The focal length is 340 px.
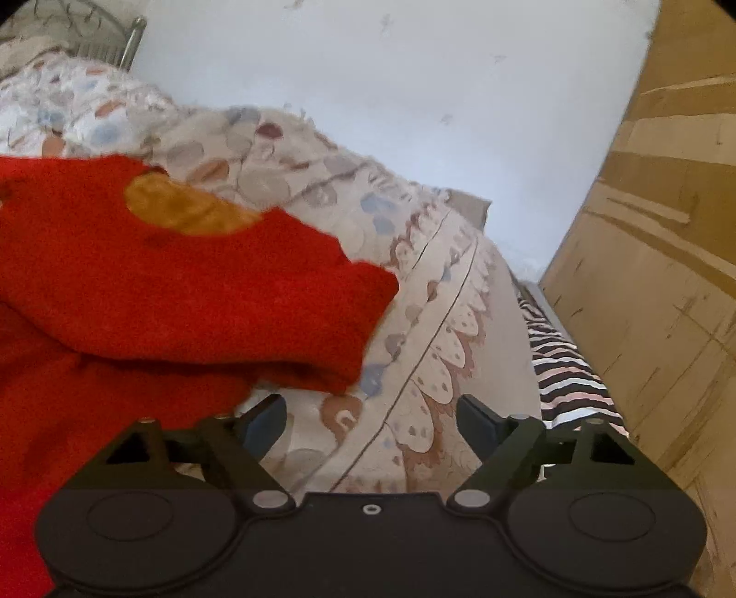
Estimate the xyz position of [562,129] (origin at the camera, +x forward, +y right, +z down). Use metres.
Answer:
(0.997, 0.710, -0.695)

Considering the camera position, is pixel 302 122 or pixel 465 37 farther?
pixel 465 37

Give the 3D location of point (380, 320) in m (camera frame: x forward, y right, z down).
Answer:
(0.296, 0.008, 0.003)

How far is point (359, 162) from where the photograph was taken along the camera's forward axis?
54.7cm

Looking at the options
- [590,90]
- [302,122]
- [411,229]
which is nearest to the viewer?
[411,229]

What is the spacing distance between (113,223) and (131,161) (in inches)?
6.30

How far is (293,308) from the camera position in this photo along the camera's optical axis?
216 mm

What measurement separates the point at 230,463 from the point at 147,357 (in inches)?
4.44

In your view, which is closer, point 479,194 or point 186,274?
point 186,274

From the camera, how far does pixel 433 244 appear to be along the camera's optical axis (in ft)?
1.410

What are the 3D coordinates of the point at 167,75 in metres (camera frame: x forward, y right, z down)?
(1.128, -0.984, -1.161)

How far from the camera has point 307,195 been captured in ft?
1.350

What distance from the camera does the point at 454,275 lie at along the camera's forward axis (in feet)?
1.301

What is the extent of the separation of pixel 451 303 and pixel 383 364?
134 mm

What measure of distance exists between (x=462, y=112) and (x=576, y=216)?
583mm

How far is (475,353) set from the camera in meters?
0.307

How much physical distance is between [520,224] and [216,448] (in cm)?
131.8

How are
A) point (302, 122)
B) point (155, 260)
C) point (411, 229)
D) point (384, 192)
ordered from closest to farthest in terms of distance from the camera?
1. point (155, 260)
2. point (411, 229)
3. point (384, 192)
4. point (302, 122)

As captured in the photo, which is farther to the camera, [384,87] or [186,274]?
[384,87]

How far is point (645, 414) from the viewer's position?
0.488m

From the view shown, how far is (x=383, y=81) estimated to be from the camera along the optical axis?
1.060 m

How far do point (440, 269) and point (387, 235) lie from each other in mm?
76

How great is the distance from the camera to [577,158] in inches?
40.42
